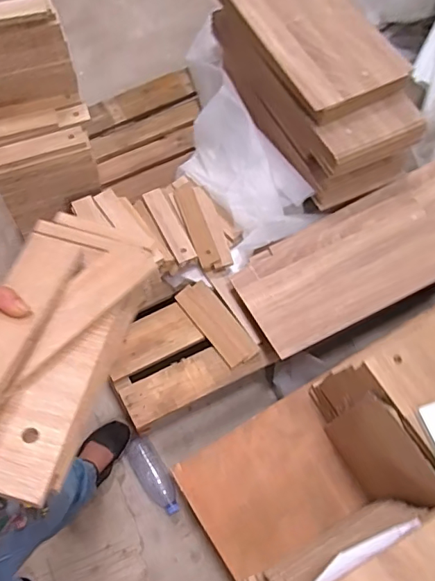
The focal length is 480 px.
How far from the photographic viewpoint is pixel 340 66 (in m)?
1.233

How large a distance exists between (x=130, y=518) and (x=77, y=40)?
61.20 inches

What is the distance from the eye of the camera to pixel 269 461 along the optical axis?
1.063 m

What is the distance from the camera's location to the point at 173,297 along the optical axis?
122.7 cm

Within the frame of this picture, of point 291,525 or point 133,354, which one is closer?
point 291,525

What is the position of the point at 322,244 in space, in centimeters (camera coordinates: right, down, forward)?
(24.5, -9.7, 125.9)

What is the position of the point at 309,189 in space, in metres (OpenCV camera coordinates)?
(0.220, -0.236, 1.324)

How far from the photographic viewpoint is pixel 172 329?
1.189 metres

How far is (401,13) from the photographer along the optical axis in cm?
171.0

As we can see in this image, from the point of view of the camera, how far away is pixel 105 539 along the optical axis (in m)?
1.040

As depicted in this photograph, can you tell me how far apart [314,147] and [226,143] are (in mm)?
226

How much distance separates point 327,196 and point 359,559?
857mm

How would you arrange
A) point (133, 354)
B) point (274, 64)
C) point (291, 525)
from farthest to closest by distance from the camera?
point (274, 64) > point (133, 354) > point (291, 525)

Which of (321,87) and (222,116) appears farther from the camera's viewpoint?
(222,116)

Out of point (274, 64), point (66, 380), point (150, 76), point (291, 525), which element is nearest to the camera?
point (66, 380)

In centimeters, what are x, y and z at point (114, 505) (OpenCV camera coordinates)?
(-25.0, 52.2, 107.5)

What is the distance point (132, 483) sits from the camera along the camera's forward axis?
1.100 m

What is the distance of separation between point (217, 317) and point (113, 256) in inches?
27.64

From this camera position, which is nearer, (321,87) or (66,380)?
(66,380)

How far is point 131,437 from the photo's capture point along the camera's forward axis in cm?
113.4

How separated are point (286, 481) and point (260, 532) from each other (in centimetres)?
12.6

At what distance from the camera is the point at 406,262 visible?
1250mm

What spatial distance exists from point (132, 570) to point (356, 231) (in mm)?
980
